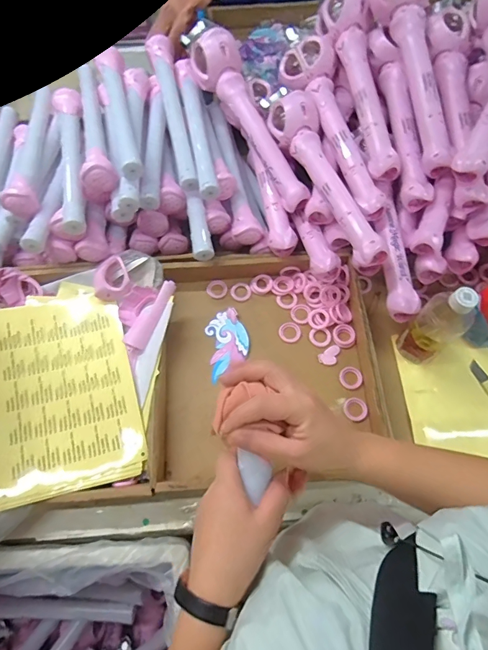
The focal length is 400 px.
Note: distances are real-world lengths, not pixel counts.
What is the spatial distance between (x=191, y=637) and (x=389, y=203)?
626 mm

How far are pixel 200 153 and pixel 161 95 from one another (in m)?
0.16

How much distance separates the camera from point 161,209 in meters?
0.70

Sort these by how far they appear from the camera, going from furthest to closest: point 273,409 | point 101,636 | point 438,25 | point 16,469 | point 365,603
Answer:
point 101,636, point 438,25, point 16,469, point 273,409, point 365,603

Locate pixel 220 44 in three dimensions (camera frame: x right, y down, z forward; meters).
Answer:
(-0.038, -0.464, 0.663)

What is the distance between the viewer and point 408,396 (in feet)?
2.15

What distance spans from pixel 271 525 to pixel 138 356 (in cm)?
39.5

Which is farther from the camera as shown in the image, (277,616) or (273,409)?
(273,409)

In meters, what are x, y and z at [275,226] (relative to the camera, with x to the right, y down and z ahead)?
(0.056, -0.172, 0.697)

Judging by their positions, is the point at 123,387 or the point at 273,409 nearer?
the point at 273,409

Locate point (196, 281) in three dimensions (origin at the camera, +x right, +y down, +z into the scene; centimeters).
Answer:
(-9.0, -8.3, 75.8)

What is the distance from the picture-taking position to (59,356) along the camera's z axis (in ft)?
2.12

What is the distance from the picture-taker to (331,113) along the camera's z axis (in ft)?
2.22

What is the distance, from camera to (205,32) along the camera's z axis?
681 millimetres

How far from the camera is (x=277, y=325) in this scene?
710mm

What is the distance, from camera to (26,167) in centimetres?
67.6

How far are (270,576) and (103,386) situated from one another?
1.384 ft

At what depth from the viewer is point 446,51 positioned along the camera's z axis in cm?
64.0

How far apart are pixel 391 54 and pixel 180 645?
32.84 inches

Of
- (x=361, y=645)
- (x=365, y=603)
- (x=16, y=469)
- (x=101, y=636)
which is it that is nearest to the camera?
(x=361, y=645)

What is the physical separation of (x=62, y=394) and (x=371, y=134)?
641 mm

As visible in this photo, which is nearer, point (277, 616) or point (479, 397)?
point (277, 616)

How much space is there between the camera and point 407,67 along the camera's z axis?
633 millimetres
